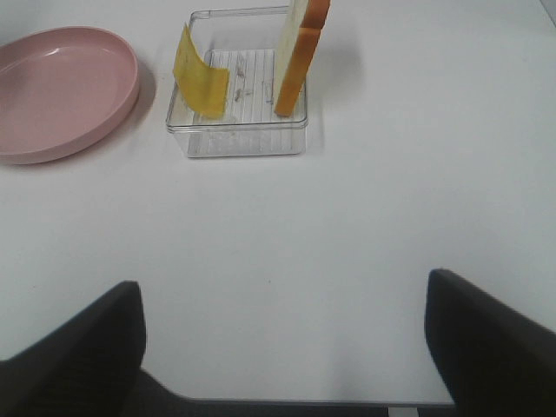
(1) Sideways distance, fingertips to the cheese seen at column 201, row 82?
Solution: Left 7.7 centimetres.
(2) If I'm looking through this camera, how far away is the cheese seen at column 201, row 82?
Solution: 48.6 centimetres.
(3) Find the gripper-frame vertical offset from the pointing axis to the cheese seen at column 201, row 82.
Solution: Up 1.4 centimetres.
